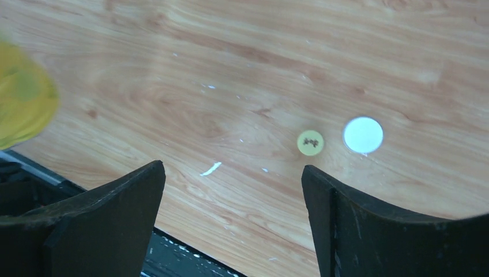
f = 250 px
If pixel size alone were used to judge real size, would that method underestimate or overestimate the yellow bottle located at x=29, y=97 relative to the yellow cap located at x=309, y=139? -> overestimate
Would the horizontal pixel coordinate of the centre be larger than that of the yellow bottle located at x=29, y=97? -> yes
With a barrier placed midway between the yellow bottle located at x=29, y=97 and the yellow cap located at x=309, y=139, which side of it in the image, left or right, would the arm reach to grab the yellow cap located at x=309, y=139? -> right
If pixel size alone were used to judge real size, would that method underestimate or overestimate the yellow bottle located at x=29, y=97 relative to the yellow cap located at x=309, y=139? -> overestimate
